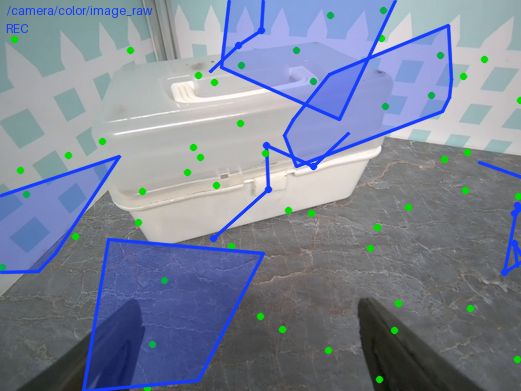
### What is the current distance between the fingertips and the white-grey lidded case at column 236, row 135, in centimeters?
11.7 cm

